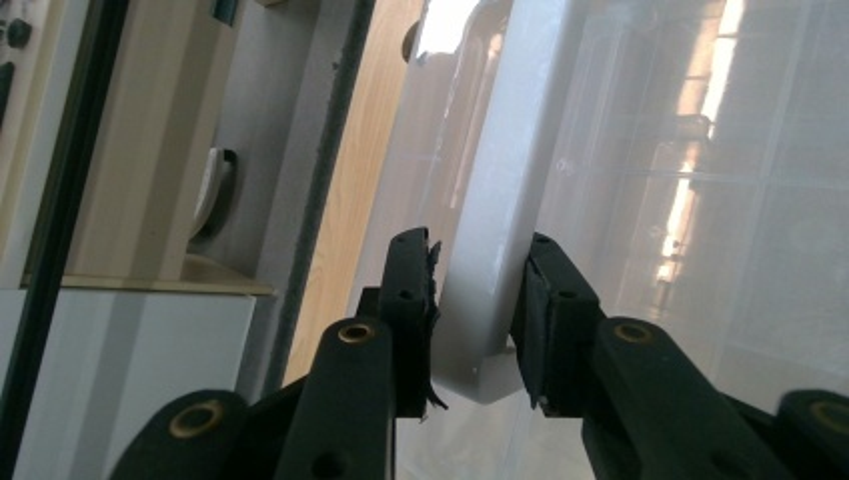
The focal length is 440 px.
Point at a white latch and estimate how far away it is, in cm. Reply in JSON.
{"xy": [501, 201], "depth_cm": 9.7}
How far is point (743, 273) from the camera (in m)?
0.22
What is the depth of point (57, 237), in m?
0.80
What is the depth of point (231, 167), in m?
1.83
